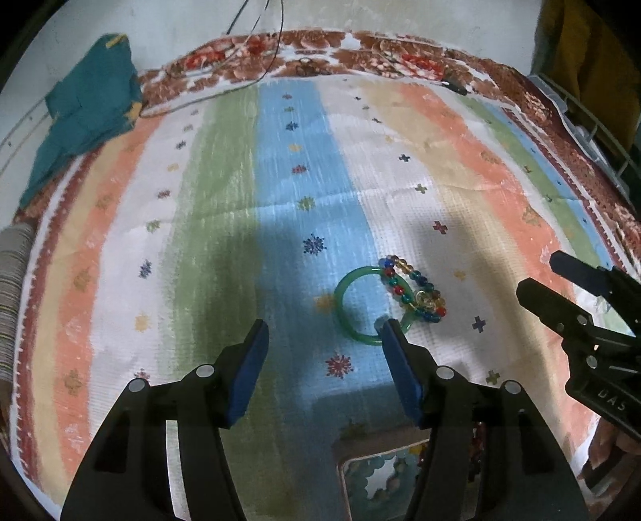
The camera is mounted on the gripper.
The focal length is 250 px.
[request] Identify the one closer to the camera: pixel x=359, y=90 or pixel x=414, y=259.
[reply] Pixel x=414, y=259 is closest.
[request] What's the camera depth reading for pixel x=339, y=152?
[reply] It's about 31.0 centimeters away.
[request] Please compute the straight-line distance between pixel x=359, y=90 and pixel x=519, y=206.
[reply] roughly 38.9 centimeters
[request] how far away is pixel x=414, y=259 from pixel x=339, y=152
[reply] I get 17.9 centimeters.
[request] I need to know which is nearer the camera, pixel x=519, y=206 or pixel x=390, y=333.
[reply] It looks like pixel x=390, y=333 is nearer.
